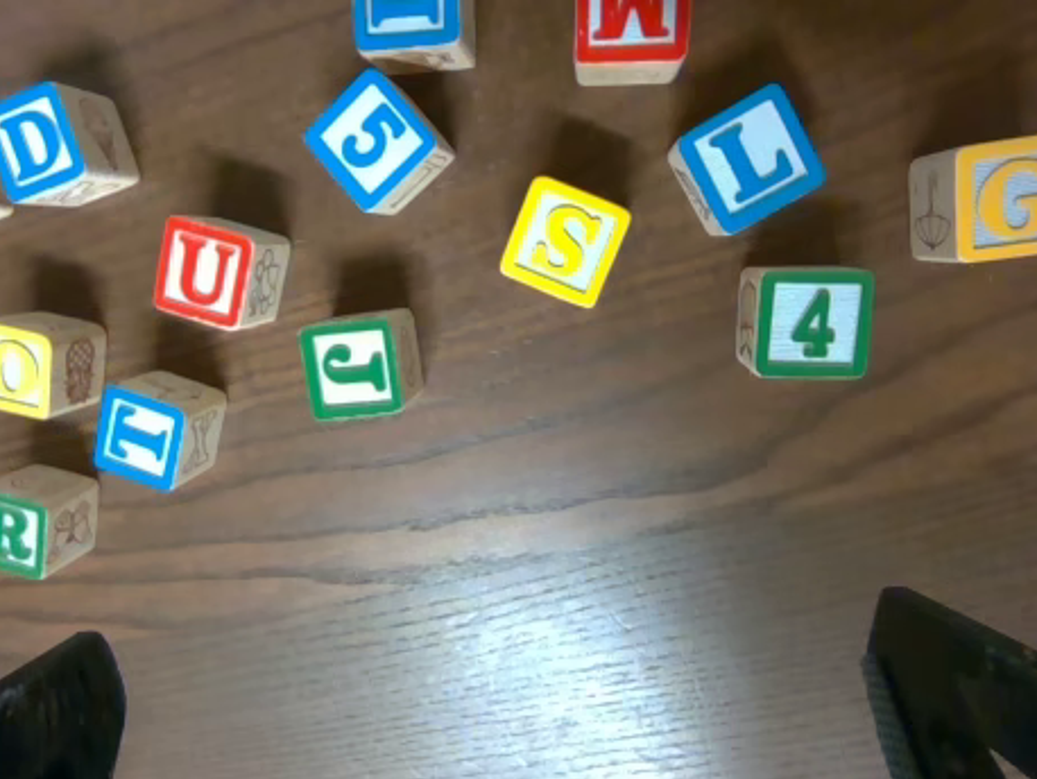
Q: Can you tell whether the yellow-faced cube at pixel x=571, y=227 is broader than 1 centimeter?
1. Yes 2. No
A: 1. Yes
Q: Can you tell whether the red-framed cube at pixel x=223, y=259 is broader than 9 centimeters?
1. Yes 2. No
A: 2. No
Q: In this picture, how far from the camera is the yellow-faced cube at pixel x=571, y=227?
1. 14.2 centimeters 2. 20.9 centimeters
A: 2. 20.9 centimeters
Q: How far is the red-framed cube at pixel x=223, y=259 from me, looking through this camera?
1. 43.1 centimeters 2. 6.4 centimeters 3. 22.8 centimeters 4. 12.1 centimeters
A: 3. 22.8 centimeters
